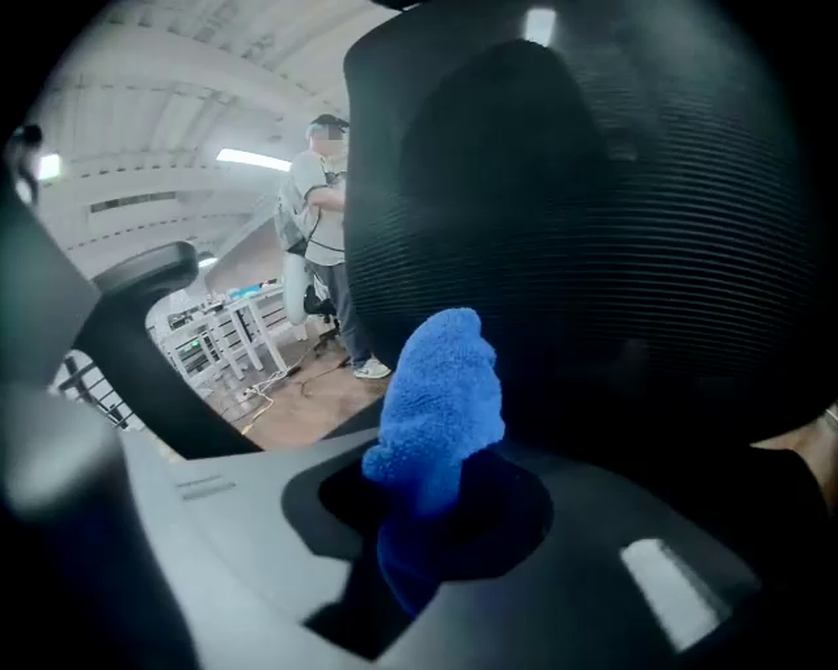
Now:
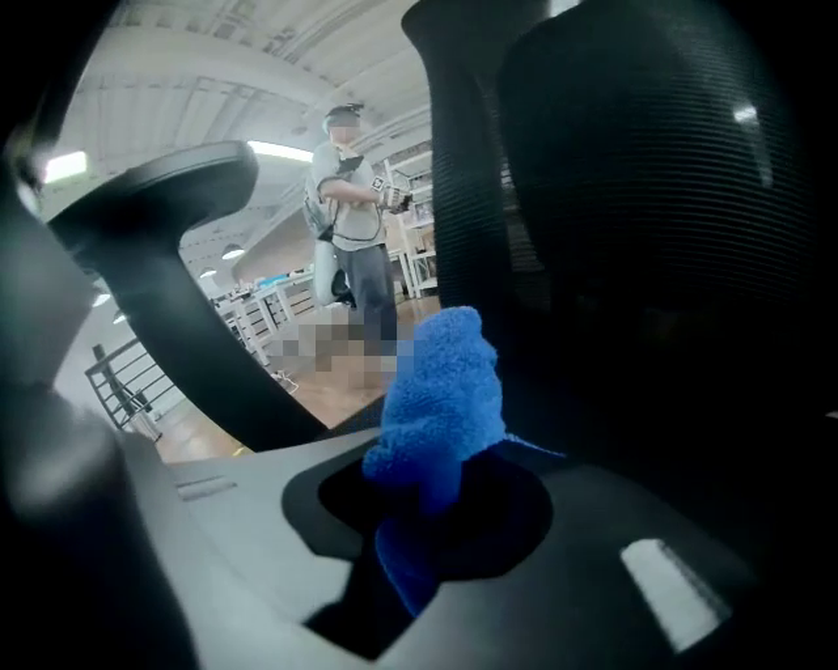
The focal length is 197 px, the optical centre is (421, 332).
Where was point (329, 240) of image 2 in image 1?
[300, 253]
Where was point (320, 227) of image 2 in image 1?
[291, 239]
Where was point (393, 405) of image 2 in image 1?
on the gripper
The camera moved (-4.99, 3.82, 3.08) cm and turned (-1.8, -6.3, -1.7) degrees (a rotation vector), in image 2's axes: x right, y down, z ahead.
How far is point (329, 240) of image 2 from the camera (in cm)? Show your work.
Same point in image 1: (300, 253)
Lens distortion: too large to triangulate
Depth ≈ 105.2 cm
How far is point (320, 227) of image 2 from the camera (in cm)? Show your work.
Same point in image 1: (291, 239)
Lens distortion: too large to triangulate
Depth ≈ 99.1 cm
